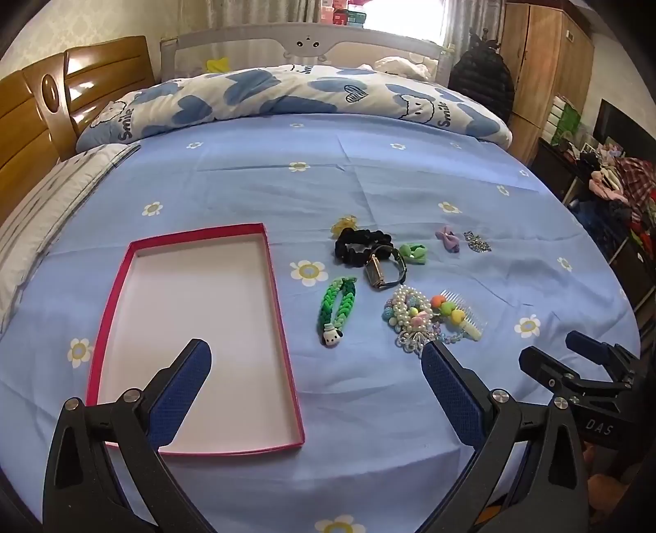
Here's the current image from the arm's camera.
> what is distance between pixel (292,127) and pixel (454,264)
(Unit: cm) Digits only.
62.1
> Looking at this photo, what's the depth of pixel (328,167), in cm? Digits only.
51.8
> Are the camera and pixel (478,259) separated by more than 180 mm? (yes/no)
yes
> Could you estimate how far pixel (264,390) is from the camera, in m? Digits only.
0.212
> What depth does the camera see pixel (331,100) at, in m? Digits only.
0.751
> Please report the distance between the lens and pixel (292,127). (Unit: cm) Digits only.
69.2
